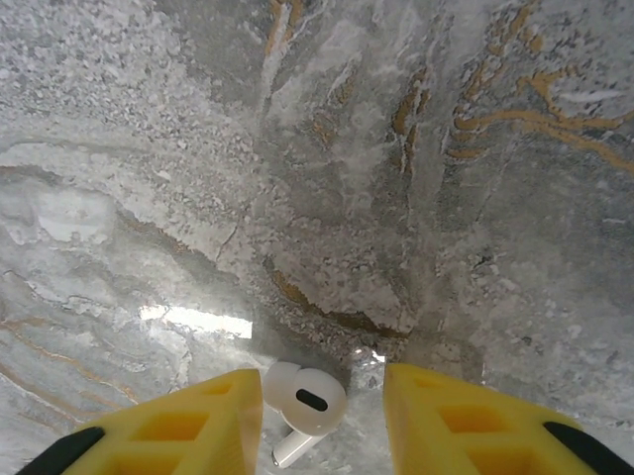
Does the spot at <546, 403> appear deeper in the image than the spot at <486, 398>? yes
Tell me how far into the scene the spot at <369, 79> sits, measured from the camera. 3.2 inches
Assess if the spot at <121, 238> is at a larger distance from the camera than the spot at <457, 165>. yes
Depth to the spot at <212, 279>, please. 4.0 inches
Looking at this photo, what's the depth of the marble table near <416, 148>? 3.3 inches
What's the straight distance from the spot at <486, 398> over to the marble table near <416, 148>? 2.0 inches
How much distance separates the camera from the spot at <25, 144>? 4.0 inches
